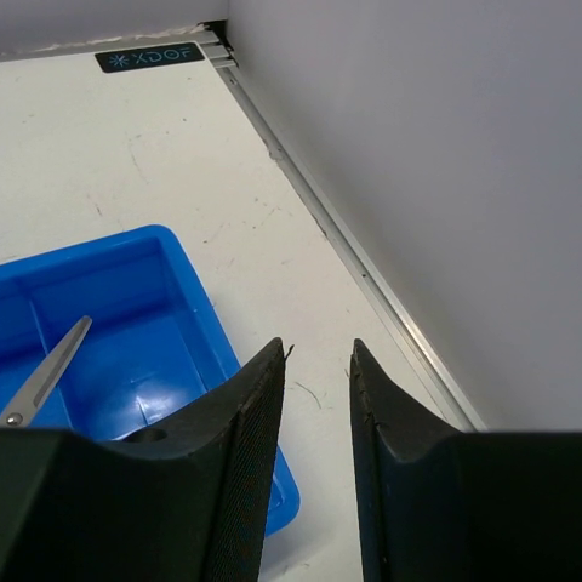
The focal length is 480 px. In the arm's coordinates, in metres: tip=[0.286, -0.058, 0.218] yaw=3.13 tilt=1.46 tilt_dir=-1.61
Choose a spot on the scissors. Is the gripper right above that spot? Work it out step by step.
Scissors: pixel (24, 405)
Spot straight below the gripper: (264, 481)
Error right in the picture ≈ -0.133 m
Error up in the picture ≈ 0.017 m
Picture right, in the arm's axes = (cos(yaw), sin(yaw)) = (cos(3.13), sin(3.13)) = (-1.000, 0.012)
Picture up, in the arm's axes = (-sin(yaw), cos(yaw)) = (-0.012, -1.000)
Move = error right * picture right + error up * picture up = -0.133 * (-1.000, 0.012) + 0.017 * (-0.012, -1.000) = (0.133, -0.019) m
Target = tip + move = (0.286, -0.058) + (0.133, -0.019) = (0.419, -0.077) m
Distance to move = sqrt(0.133^2 + (-0.019)^2) = 0.134 m
Lined up (within 0.02 m)? 0.134 >= 0.02, so no
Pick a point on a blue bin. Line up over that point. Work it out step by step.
Blue bin: pixel (157, 351)
Spot straight below the gripper: (264, 481)
Error right in the picture ≈ -0.086 m
Error up in the picture ≈ 0.085 m
Picture right, in the arm's axes = (cos(yaw), sin(yaw)) = (cos(3.13), sin(3.13)) = (-1.000, 0.012)
Picture up, in the arm's axes = (-sin(yaw), cos(yaw)) = (-0.012, -1.000)
Move = error right * picture right + error up * picture up = -0.086 * (-1.000, 0.012) + 0.085 * (-0.012, -1.000) = (0.085, -0.086) m
Target = tip + move = (0.286, -0.058) + (0.085, -0.086) = (0.371, -0.144) m
Distance to move = sqrt(0.085^2 + (-0.086)^2) = 0.121 m
Lined up already (within 0.02 m)? 0.121 >= 0.02, so no
